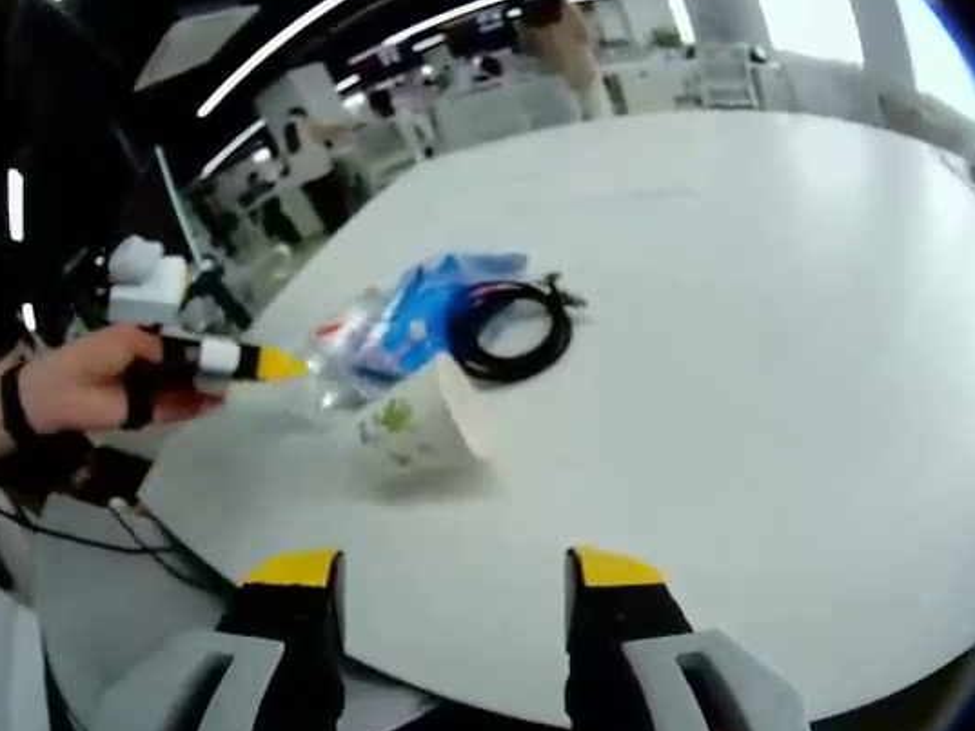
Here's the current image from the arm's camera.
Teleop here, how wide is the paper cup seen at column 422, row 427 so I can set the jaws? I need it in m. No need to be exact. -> I'd say 0.06 metres.
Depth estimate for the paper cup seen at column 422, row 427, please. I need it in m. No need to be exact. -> 0.23 metres.
